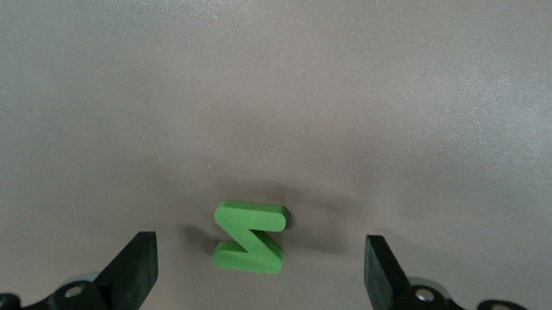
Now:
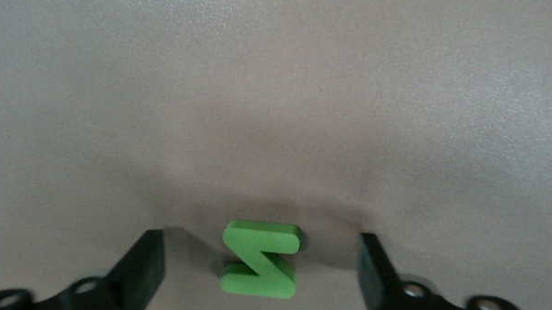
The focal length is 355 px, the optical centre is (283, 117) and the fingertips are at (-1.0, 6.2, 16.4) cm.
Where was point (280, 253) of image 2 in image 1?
[267, 230]
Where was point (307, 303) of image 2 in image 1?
[293, 279]
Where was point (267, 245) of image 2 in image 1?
[255, 223]
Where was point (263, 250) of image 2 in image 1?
[251, 228]
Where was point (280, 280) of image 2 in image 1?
[268, 257]
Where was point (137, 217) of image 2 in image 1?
[135, 200]
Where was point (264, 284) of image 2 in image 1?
[252, 261]
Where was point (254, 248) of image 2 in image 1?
[243, 226]
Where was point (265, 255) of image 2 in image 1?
[253, 233]
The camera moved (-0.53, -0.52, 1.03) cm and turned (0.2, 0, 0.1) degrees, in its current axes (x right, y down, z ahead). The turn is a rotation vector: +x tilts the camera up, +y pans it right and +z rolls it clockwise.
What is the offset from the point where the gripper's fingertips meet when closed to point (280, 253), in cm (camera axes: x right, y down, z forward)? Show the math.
Same point in image 1: (267, 230)
Lens distortion: small
Corrected for the turn = (267, 230) rotated by (-0.2, 0, -0.1) degrees = (267, 231)
Parallax in y = 231 - 253 = -22 px
Pixels from centre = 231 - 117 = 114 px
Depth = (focal length * move down - pixels from centre * move ahead) / parallax = (355 * (-0.52) - 114 * 1.03) / (-22) = (-184.6 - 117.42) / (-22) = -302.02 / (-22) = 13.7 cm
Right of the camera = (x - centre x) * depth / focal length = (280 - 283) * 13.7 / 355 = -0.1 cm
Down from the camera = (y - centre y) * depth / focal length = (253 - 117) * 13.7 / 355 = 5.2 cm
From the fingertips = (right, down, depth) - fingertips = (-0.1, 5.2, 13.7) - (-1.0, 6.2, 16.4) = (0.9, -1.0, -2.7) cm
Between the fingers? maybe
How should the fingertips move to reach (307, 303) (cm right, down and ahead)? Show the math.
Same point in image 1: (293, 279)
Lens distortion: small
Corrected for the turn = (293, 279) rotated by (-0.2, 0, -0.1) degrees = (293, 280)
Parallax in y = 280 - 303 = -23 px
Pixels from centre = 280 - 117 = 163 px
Depth = (focal length * move down - pixels from centre * move ahead) / parallax = (355 * (-0.52) - 163 * 1.03) / (-23) = (-184.6 - 167.89) / (-23) = -352.49 / (-23) = 15.3 cm
Right of the camera = (x - centre x) * depth / focal length = (307 - 283) * 15.3 / 355 = 1.0 cm
Down from the camera = (y - centre y) * depth / focal length = (303 - 117) * 15.3 / 355 = 8.0 cm
From the fingertips = (right, down, depth) - fingertips = (1.0, 8.0, 15.3) - (-1.0, 6.2, 16.4) = (2.0, 1.8, -1.1) cm
Between the fingers? maybe
